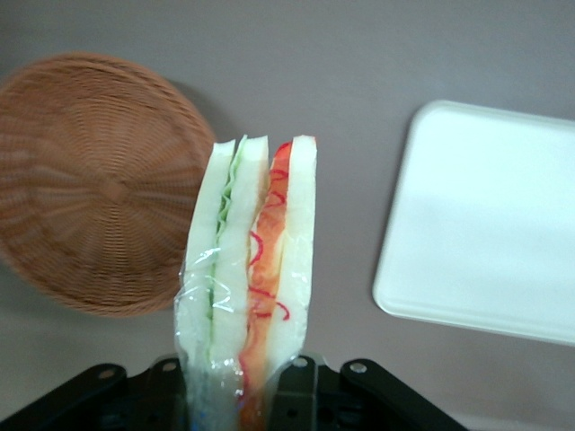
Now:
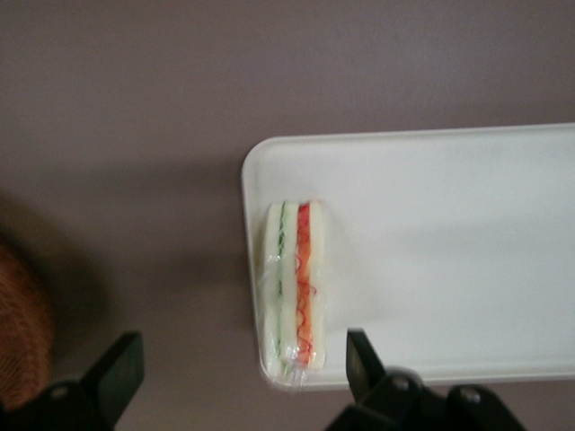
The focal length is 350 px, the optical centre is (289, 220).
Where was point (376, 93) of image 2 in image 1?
[527, 79]
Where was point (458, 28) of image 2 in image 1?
out of view
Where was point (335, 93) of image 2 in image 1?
[495, 73]
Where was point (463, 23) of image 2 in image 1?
out of view
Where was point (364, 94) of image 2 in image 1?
[517, 78]
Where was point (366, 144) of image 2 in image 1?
[508, 117]
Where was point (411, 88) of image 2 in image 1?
[555, 80]
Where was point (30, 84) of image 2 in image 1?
[261, 13]
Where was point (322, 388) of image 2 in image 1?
[412, 321]
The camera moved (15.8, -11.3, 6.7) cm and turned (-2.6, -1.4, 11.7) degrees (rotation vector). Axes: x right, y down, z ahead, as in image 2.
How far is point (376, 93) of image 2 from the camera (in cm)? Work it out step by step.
In image 1: (527, 79)
Lens distortion: small
Corrected for the turn = (527, 79) rotated by (2.6, 1.4, -11.7) degrees = (509, 9)
Shift in x = 509 − 376 = 133 px
Pixels from centre = 509 − 289 = 220 px
Depth = (focal length × move right − pixels from centre × move ahead) ÷ shift = (350 × 15.8 − 220 × 6.7) ÷ 133 = (5530 − 1474) ÷ 133 = 4056 ÷ 133 = 30.5 cm
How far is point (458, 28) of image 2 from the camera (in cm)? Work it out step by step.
In image 1: out of view, so can't triangulate
Depth by eye ≈ 28.8 cm
